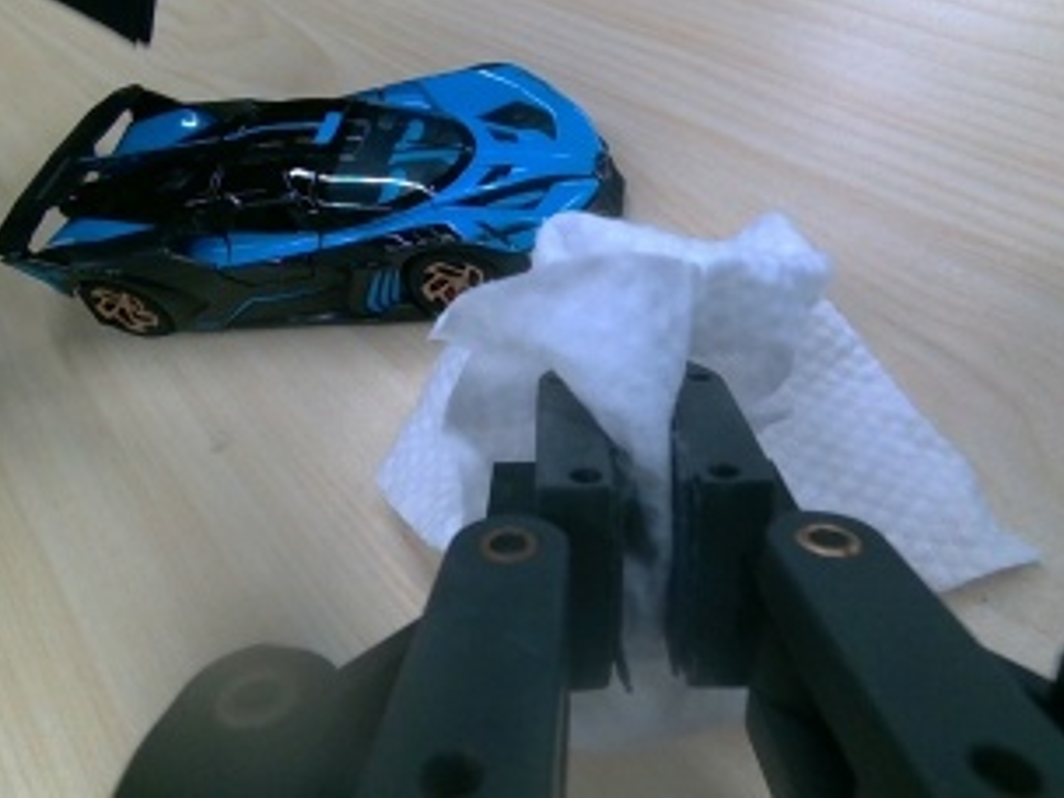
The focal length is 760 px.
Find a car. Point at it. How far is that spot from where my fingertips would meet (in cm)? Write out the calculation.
Where the fingertips would meet: at (618, 421), depth: about 11.2 cm
Car: at (306, 211), depth: about 17.4 cm
Ahead = object depth - fingertip depth = 17.4 - 11.2 = 6.2 cm
Right of the fingertips: about -6.6 cm
Down from the fingertips: about -4.4 cm
Distance = sqrt(ahead^2 + right^2 + down^2) = sqrt(6.2^2 + (-6.6)^2 + (-4.4)^2) = 10.1 cm
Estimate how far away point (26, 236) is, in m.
0.19
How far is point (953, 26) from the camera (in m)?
0.20
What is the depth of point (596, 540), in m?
0.07
